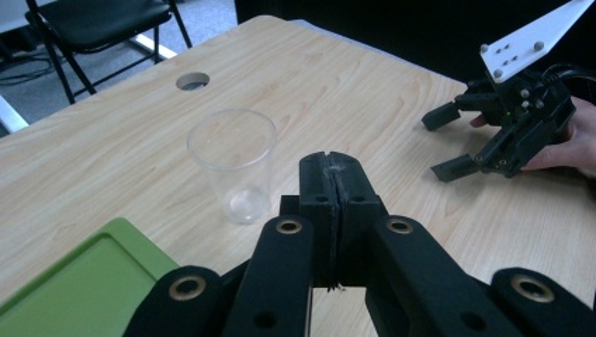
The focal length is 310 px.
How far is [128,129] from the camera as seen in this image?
1.279 feet

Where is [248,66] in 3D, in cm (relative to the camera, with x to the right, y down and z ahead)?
(-8.0, -16.4, 48.7)

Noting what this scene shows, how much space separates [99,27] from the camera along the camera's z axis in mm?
941

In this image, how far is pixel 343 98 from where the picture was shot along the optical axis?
0.432 m

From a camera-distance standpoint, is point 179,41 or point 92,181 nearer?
point 92,181

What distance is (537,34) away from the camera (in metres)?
0.256

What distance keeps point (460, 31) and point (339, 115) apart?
3.011 feet

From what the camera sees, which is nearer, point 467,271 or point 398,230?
point 398,230

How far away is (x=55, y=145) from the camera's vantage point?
372 millimetres

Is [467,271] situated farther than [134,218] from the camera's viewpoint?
No

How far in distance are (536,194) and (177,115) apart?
435mm

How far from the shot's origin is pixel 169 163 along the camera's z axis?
35.1cm

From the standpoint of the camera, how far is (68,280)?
0.135 m

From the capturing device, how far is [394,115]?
40.8cm

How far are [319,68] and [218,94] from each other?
165mm

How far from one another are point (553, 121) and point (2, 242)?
519 millimetres

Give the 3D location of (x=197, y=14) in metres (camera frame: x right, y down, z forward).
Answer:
(-0.663, -1.016, 1.997)
